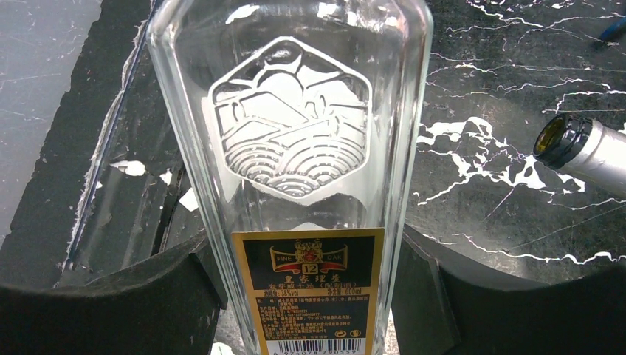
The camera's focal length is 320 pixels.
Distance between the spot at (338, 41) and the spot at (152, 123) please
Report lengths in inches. around 10.1 inches
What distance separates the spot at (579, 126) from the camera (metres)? around 0.152 metres
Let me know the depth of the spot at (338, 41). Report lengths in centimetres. around 6.6 centimetres
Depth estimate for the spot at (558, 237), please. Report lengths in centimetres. around 22.6 centimetres
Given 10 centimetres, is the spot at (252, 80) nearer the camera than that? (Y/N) Y
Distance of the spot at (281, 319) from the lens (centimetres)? around 9.8 centimetres
